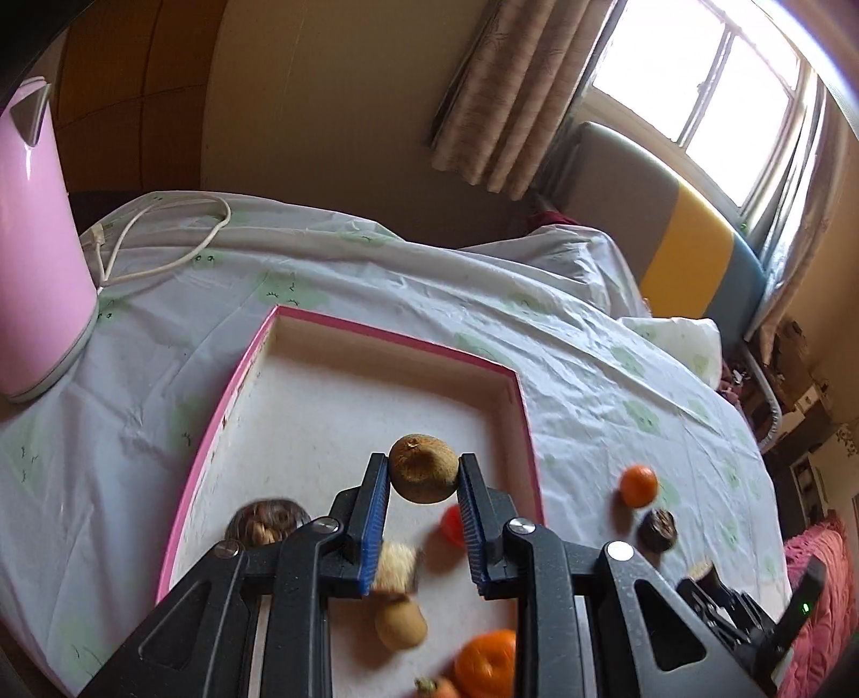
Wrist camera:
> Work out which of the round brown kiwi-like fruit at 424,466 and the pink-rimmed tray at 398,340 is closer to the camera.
The round brown kiwi-like fruit.
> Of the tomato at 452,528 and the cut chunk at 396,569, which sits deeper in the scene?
The tomato.
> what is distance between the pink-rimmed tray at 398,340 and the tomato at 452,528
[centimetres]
13.0 cm.
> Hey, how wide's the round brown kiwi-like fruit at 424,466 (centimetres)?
2.3 cm.
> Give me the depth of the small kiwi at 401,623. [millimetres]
116 mm.
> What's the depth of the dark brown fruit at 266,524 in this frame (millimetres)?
124 mm.
